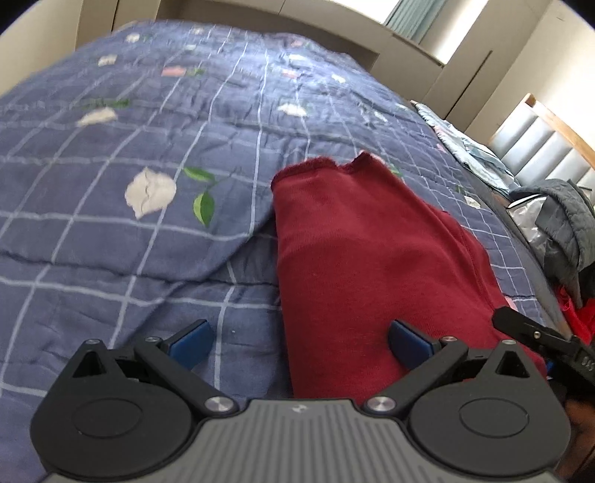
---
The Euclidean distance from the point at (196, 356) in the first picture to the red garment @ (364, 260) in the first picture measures 108 mm.
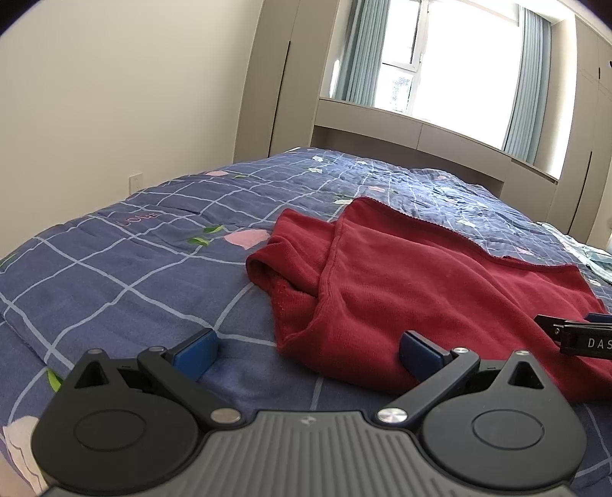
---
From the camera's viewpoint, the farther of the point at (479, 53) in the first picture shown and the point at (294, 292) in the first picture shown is the point at (479, 53) in the first picture shown.
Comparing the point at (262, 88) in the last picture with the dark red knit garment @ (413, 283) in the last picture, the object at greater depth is the point at (262, 88) in the last picture.
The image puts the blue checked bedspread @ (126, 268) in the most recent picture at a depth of 181 mm.
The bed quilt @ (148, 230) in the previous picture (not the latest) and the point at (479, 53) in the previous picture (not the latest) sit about 2312 mm from each other.
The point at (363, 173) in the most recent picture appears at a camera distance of 805 mm.
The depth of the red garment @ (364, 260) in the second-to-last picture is 163 mm.
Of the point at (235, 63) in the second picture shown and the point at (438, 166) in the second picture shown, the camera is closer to the point at (235, 63) in the second picture shown.
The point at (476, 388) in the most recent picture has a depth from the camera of 82 mm.
